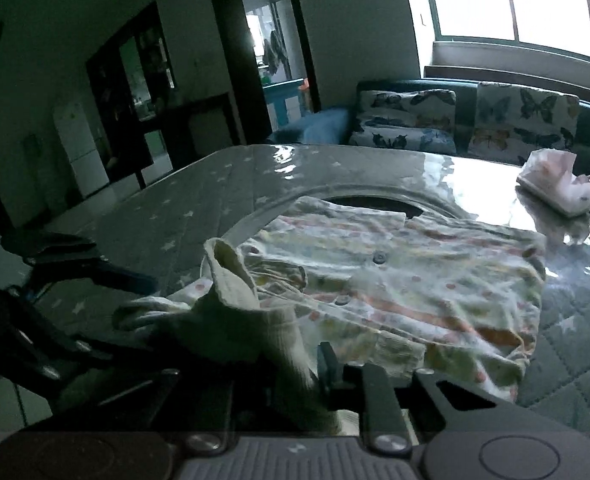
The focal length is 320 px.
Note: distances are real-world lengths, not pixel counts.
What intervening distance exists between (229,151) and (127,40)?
140.83 inches

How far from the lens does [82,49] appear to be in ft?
10.302

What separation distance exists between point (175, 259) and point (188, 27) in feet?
10.159

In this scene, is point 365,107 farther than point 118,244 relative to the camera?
Yes

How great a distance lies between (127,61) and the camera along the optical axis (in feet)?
10.295

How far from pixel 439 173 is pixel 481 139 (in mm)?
1327

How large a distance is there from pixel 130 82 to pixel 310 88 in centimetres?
261.4

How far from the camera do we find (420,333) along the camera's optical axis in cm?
21.4

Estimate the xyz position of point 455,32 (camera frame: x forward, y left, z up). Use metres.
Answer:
(1.938, -1.286, 1.737)

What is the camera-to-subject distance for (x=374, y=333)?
0.689ft

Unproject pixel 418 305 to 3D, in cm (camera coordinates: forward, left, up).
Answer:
(24.6, -10.3, -5.3)

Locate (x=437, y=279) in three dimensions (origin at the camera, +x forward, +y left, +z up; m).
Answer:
(0.270, -0.131, -0.034)

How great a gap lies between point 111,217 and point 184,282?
41.2 cm

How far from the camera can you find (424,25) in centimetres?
178.0

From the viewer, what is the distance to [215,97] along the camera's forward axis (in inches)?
107.92

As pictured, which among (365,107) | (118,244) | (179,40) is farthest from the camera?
(179,40)

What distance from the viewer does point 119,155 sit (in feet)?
13.060

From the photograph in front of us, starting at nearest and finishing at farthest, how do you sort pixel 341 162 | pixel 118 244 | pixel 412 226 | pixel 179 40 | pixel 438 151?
1. pixel 412 226
2. pixel 118 244
3. pixel 341 162
4. pixel 438 151
5. pixel 179 40

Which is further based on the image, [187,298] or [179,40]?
[179,40]

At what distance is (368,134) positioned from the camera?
5.562ft

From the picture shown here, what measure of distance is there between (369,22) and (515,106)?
1.059m

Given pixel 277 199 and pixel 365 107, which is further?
pixel 365 107

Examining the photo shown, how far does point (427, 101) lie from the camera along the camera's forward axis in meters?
1.585
